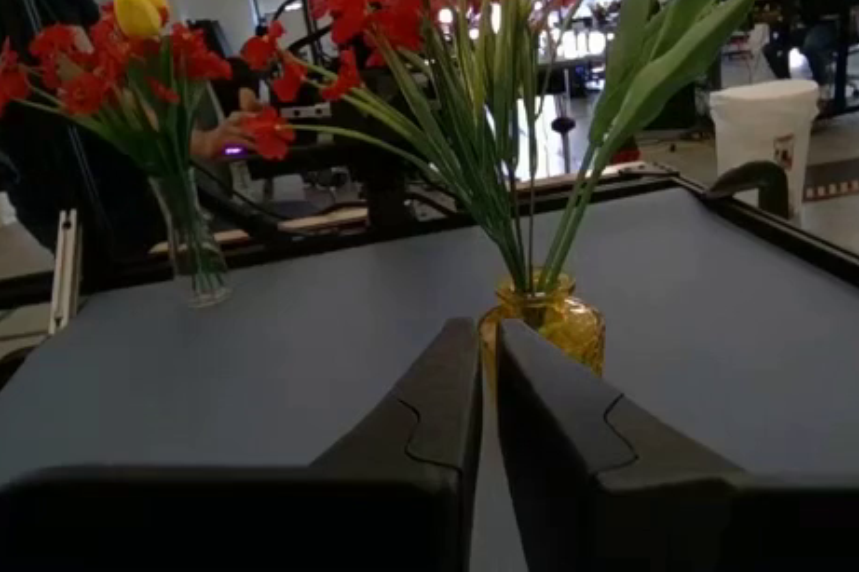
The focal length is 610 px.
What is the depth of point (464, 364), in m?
0.083
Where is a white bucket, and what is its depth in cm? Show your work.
Pixel: (764, 114)
Edge pixels: (718, 148), (807, 148)
Span in pixels = 807 − 718 = 89 px
Real span ≈ 39.3 cm
Distance from the camera = focal length × real span / span in pixels = 610 × 39.3 / 89 = 269.4 cm
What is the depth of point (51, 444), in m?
0.434
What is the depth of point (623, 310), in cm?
49.7
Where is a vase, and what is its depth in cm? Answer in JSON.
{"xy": [196, 256], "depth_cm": 64.4}
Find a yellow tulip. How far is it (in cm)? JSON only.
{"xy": [138, 19], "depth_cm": 50.9}
